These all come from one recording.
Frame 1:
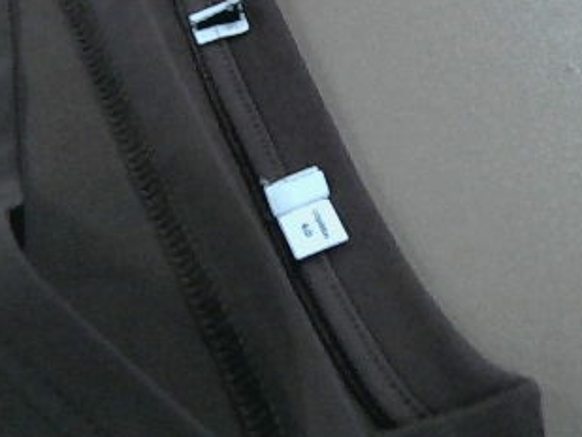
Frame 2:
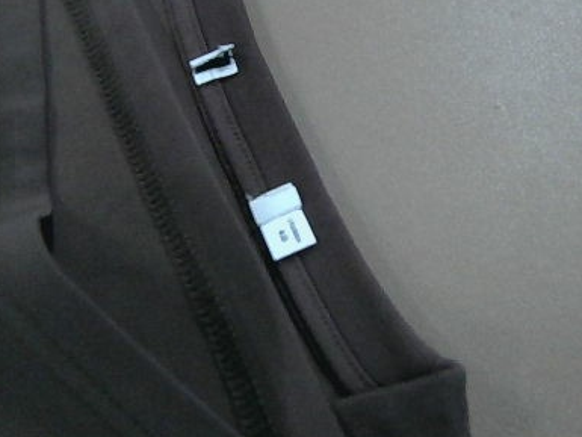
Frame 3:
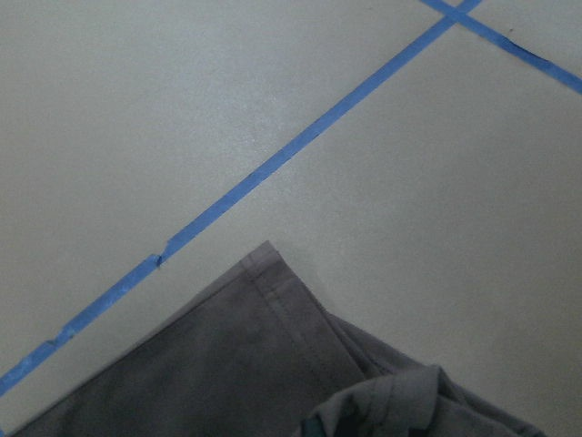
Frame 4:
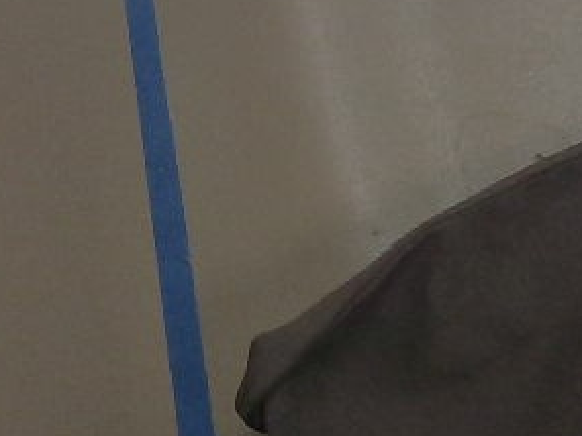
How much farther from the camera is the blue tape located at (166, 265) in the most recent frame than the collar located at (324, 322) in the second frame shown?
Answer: 0.114 metres
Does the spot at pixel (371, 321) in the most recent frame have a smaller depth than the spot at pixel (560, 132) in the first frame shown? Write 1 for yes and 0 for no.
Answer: 0
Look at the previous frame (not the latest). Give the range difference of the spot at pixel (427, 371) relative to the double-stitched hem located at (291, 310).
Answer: about -0.030 metres
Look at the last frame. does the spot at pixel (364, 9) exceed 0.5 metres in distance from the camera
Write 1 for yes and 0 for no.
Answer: 0
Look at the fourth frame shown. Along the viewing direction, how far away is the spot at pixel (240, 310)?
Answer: about 0.286 metres
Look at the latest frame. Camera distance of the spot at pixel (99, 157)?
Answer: about 0.313 metres
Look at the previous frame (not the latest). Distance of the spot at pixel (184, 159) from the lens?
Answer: about 0.287 metres
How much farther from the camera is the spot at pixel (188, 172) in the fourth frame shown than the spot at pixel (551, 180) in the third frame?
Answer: 0.069 metres
